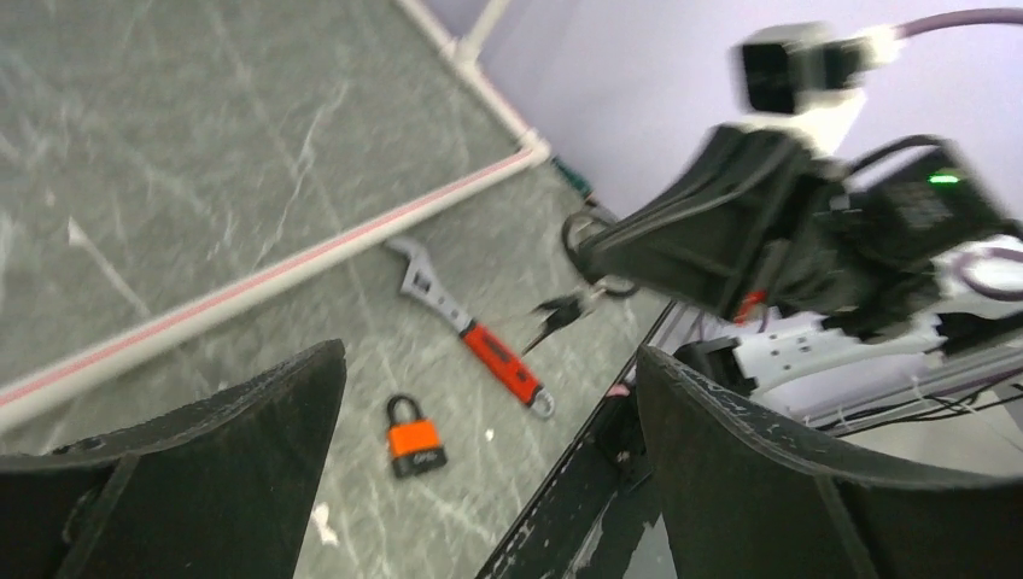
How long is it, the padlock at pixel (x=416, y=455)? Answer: about 3.0 inches
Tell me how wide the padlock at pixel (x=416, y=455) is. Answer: about 1.6 inches
